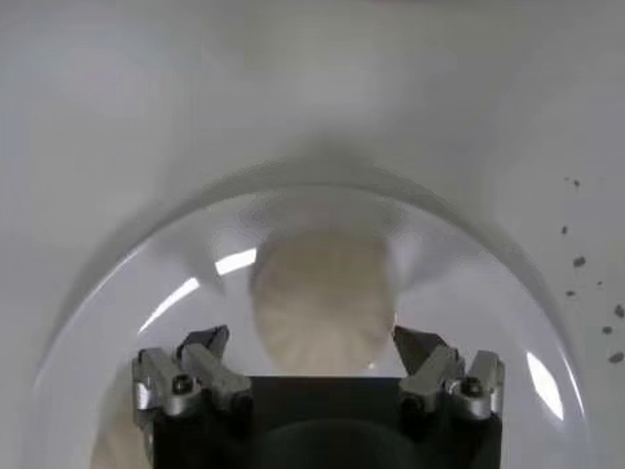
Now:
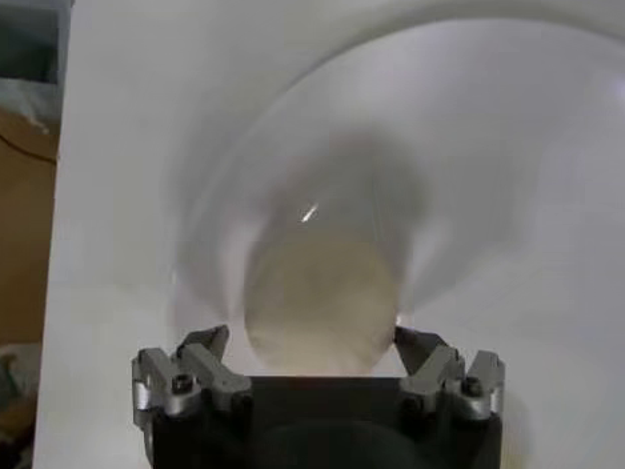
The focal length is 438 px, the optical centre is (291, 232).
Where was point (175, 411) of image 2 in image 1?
on the gripper
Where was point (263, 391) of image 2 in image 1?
on the gripper
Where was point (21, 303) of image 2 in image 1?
out of view
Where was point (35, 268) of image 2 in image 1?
out of view
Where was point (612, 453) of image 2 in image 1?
out of view
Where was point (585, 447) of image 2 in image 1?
out of view
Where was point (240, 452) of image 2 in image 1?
on the gripper
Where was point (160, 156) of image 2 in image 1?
[13, 315]
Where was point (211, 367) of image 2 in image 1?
on the gripper
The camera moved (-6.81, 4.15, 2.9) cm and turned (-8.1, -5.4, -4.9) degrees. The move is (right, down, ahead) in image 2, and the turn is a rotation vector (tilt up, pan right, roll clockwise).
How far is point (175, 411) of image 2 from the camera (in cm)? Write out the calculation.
Same point in image 1: it moves with the camera, so can't triangulate
Depth by eye ≈ 14.1 cm
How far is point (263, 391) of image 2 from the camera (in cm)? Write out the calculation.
Same point in image 1: it moves with the camera, so can't triangulate
Depth by eye ≈ 15.8 cm
